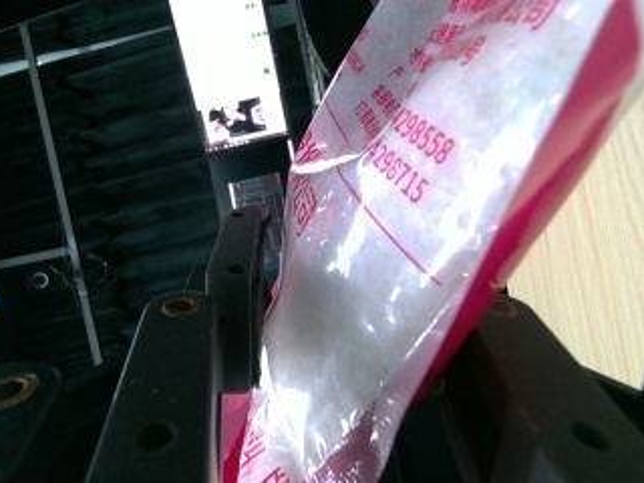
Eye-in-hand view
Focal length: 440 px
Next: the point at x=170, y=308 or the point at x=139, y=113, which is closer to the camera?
point at x=170, y=308

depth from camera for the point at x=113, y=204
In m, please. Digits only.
3.25

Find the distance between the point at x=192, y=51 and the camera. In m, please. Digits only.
2.05

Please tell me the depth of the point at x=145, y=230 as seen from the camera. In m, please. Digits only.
3.25

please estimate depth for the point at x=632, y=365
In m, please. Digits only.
0.34

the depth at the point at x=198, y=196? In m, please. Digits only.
3.21

